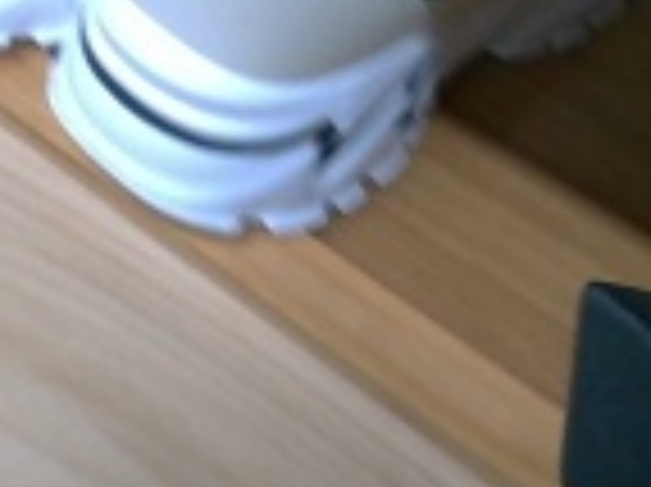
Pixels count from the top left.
Operator: What distance is pixel (x=503, y=471) from the camera at?
Robot: 8.5 inches
Operator: For this image, determine the depth of the heels seen at (x=234, y=79).
Robot: 8.3 inches
Operator: What distance separates pixel (x=147, y=329) from the camera?
Robot: 9.0 inches
Operator: Would pixel (x=635, y=184) be farther from the viewpoint than pixel (x=598, y=416)?
Robot: Yep
Operator: How far from the camera would you say pixel (x=279, y=65) is?
Robot: 8.3 inches
